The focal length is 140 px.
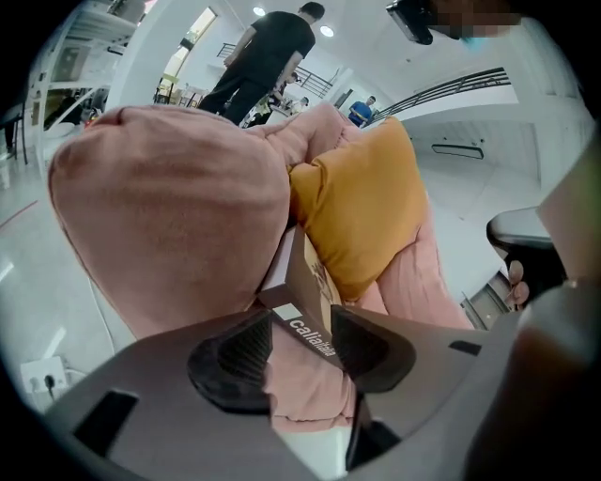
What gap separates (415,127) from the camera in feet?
6.787

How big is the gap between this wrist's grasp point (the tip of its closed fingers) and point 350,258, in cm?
20.6

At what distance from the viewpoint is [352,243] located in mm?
276

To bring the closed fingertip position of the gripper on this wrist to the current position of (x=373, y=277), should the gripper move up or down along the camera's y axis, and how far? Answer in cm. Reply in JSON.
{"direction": "down", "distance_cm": 4.3}

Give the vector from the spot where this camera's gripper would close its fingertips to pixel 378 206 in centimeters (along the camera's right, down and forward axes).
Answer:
(15.8, -12.9, 17.0)

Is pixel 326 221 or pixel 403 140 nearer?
pixel 326 221

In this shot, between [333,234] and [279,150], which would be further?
[333,234]

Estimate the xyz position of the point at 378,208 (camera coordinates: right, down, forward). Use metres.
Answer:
(0.167, -0.071, 0.282)

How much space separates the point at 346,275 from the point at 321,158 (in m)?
0.256

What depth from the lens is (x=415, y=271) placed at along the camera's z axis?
35.0 centimetres

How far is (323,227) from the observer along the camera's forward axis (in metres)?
0.253

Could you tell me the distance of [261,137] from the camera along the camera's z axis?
19.9 centimetres

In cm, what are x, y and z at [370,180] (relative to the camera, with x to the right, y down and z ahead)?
(13.7, -12.1, 25.6)

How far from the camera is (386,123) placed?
1.030 ft

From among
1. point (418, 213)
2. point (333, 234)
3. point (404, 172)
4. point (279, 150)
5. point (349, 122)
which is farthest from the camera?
point (349, 122)

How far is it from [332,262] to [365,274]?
101 mm

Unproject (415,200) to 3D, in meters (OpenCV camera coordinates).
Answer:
(0.358, -0.128, 0.369)

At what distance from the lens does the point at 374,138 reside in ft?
0.885

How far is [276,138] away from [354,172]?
0.158 m

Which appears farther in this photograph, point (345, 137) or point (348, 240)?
point (345, 137)

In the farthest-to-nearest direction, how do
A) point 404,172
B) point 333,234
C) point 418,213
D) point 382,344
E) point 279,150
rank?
1. point 418,213
2. point 404,172
3. point 333,234
4. point 279,150
5. point 382,344

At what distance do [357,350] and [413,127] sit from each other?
13.248 ft

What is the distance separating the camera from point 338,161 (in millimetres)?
239

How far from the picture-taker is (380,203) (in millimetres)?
281

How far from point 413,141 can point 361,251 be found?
4472 millimetres

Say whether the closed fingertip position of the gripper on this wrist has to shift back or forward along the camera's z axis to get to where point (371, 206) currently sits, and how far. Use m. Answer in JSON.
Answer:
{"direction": "forward", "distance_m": 0.160}

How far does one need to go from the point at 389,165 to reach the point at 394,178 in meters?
0.035
